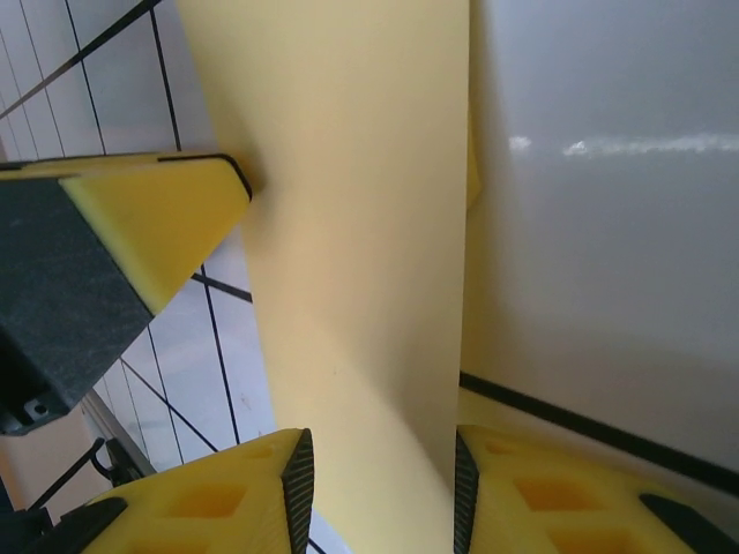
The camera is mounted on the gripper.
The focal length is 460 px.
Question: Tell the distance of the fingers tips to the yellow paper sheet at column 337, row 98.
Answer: 7.6 centimeters

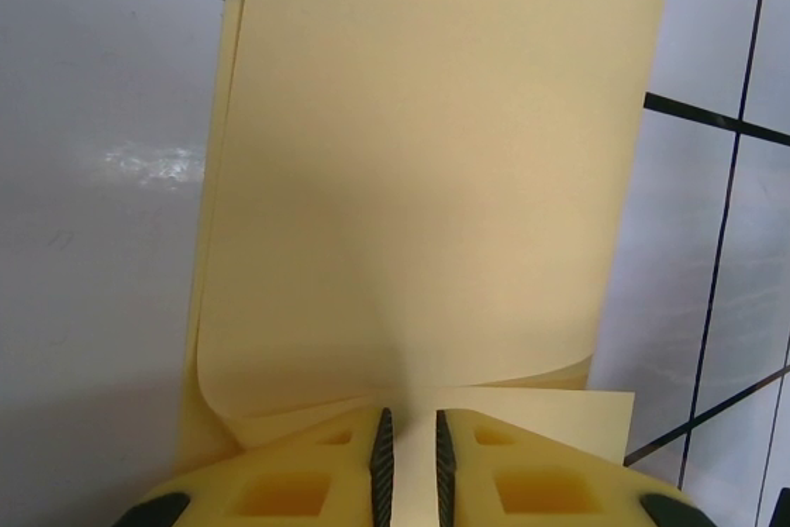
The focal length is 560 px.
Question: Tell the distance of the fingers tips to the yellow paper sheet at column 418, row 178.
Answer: 4.3 centimeters

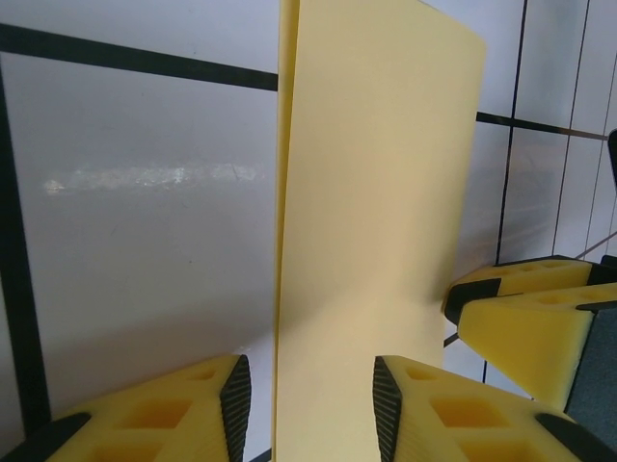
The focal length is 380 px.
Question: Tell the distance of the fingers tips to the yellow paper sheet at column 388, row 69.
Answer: 9.0 centimeters

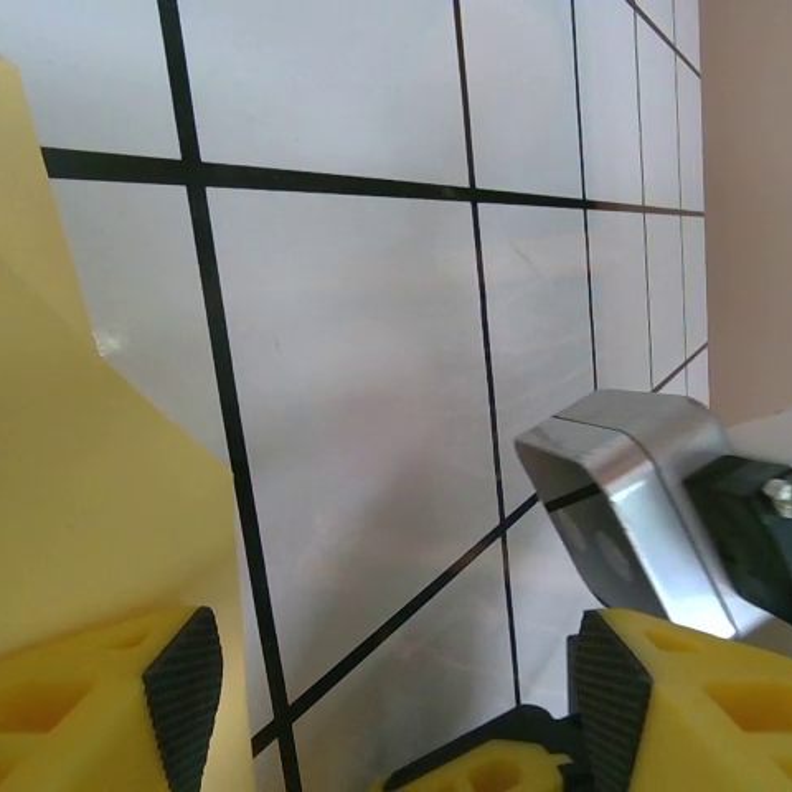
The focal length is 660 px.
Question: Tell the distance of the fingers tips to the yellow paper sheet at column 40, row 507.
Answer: 5.1 centimeters

